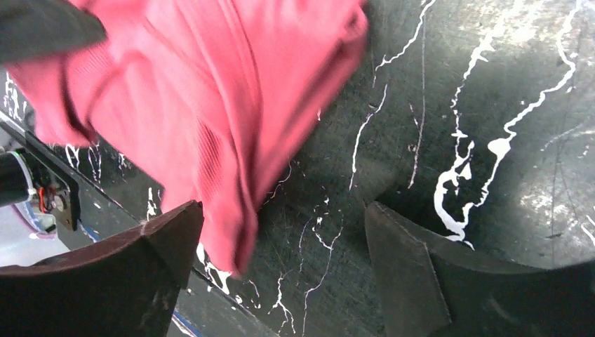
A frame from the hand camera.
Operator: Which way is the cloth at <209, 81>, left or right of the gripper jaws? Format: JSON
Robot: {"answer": "left"}
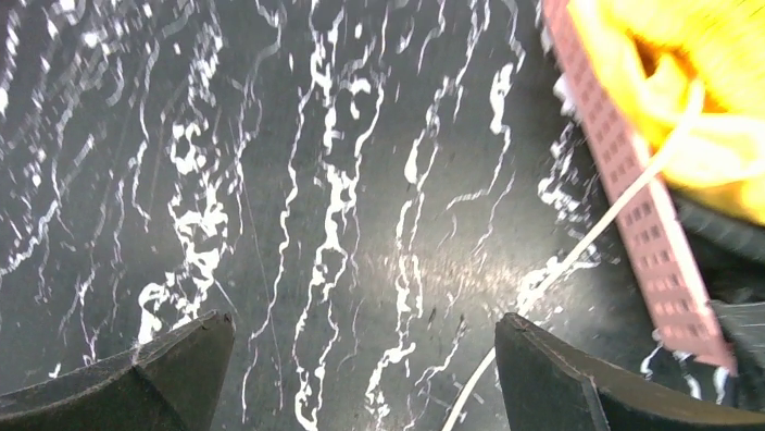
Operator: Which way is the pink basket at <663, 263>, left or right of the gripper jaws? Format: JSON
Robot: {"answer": "right"}
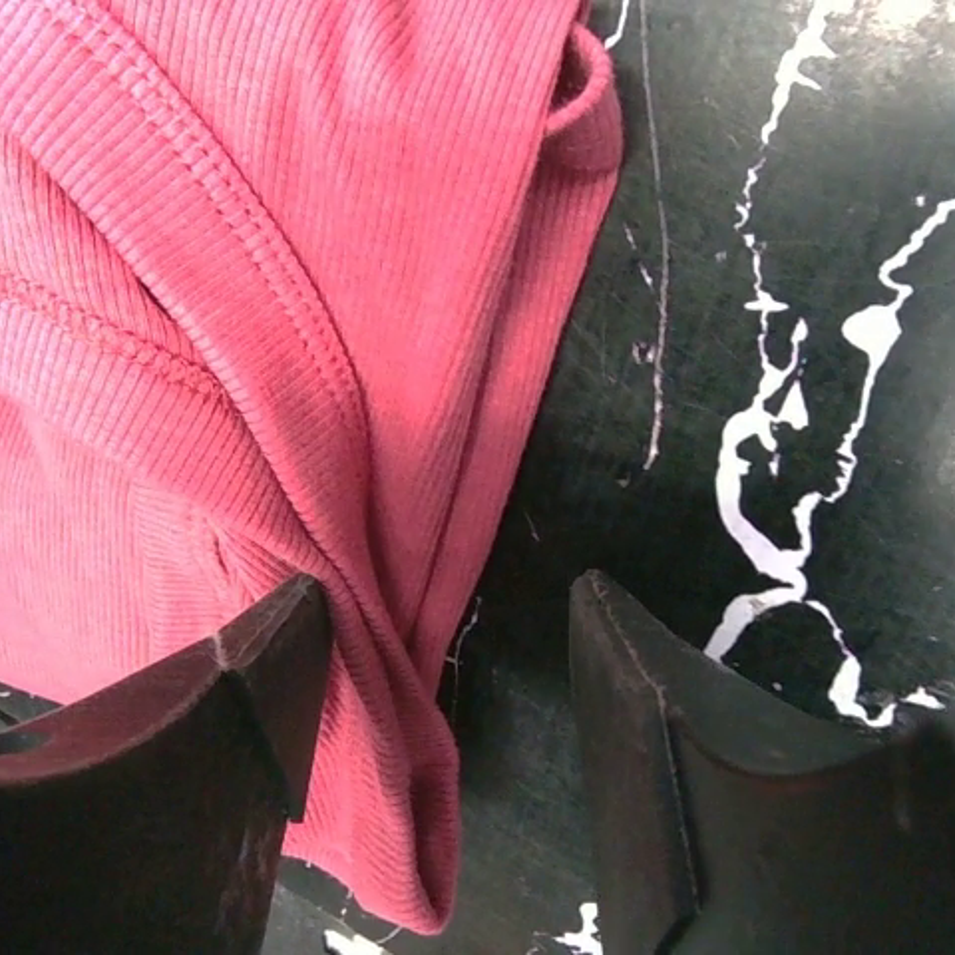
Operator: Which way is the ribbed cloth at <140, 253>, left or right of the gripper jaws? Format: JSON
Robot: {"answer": "left"}
